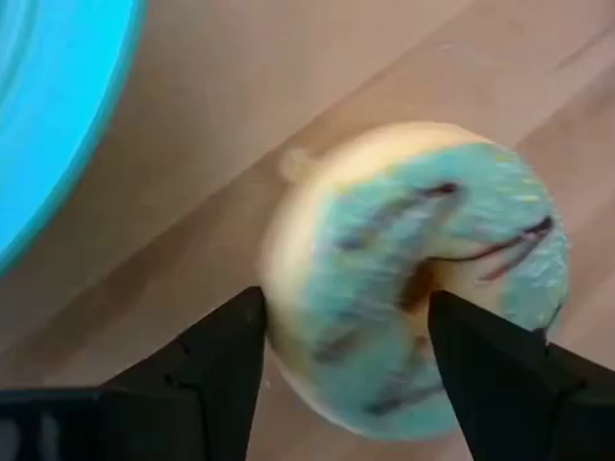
Q1. How far does the surface at (279,201) lie from the point of view of this shot? Give it in inches. Round it.
A1. 4

Q2. If I'm looking through this camera, how far away is the surface at (238,218)? Give it in inches. Round it.
A2. 4

Q3. distance from camera to the surface at (410,410)? Give it in inches. Round it.
A3. 4

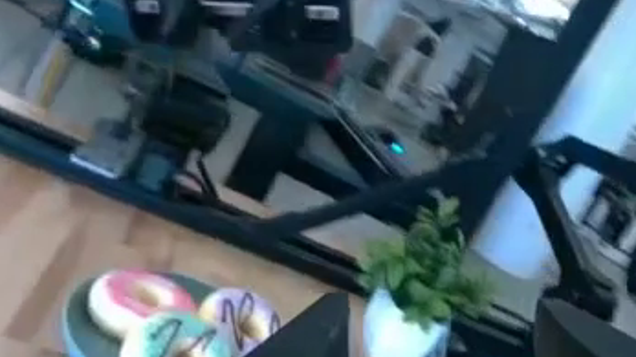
Q4. How far does the surface at (255,235) lie from the point of view of this shot? Give it in inches. Round it.
A4. 28

Q5. If I'm looking through this camera, how far away is the surface at (598,332)? Give it in inches. Round it.
A5. 3

Q6. distance from camera to the surface at (578,323)? Give it in inches. Round it.
A6. 3

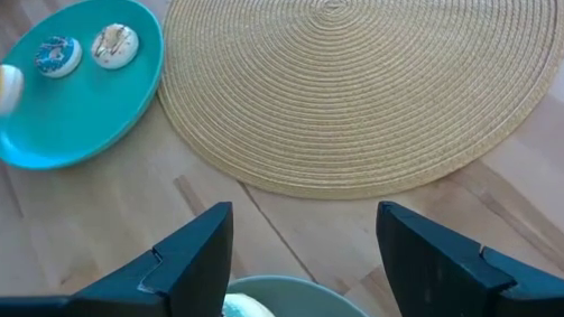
Q7. How far does the surface at (5,241) lie from the point of view of this shot? Give it in inches. Round it.
A7. 13

Q8. If I'm looking through this camera, how far away is the surface at (105,103)? Give it in inches. Round it.
A8. 14

Q9. distance from camera to the surface at (190,35)? Give it in inches. Round it.
A9. 15

